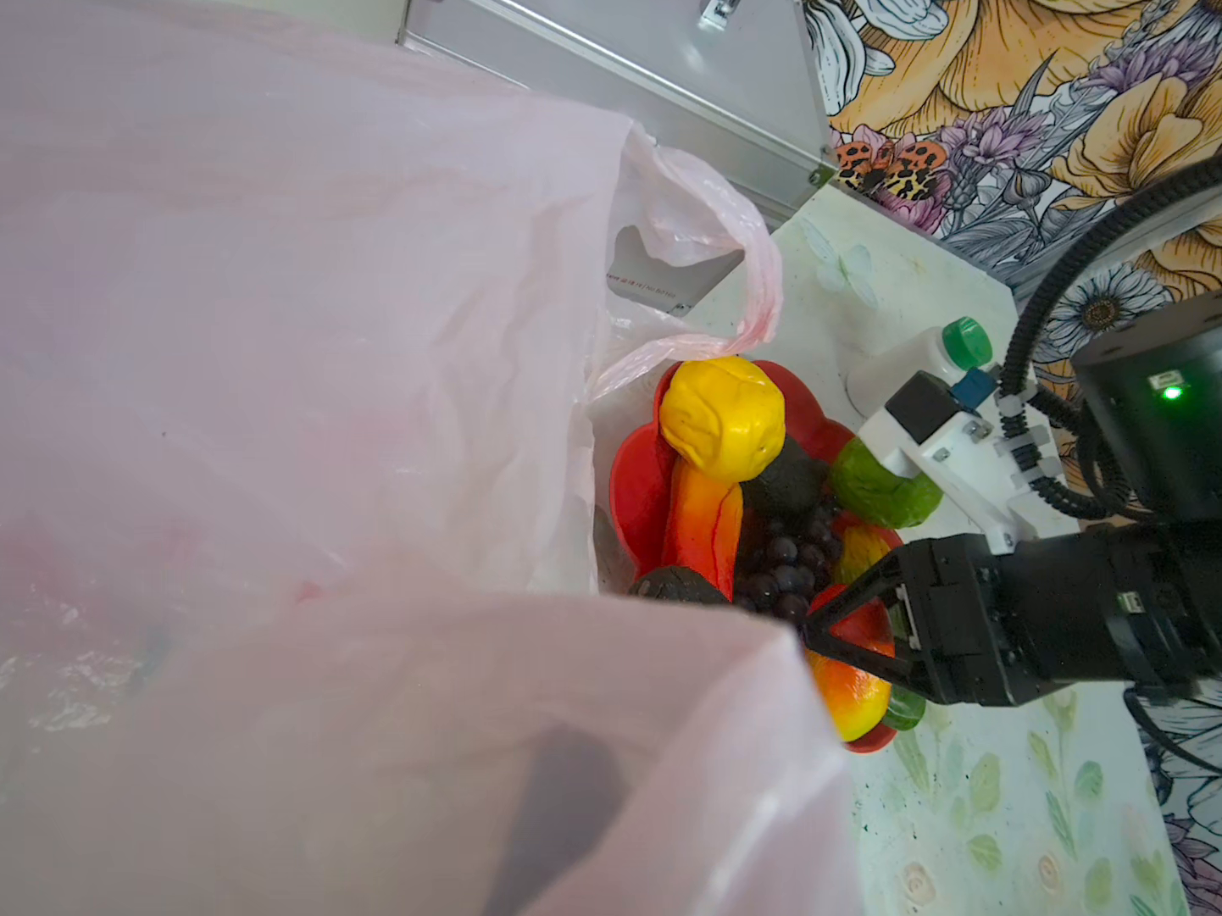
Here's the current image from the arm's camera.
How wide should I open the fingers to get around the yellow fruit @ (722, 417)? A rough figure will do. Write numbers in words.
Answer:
eighty millimetres
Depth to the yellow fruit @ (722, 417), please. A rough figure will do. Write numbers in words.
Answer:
three hundred fifty-one millimetres
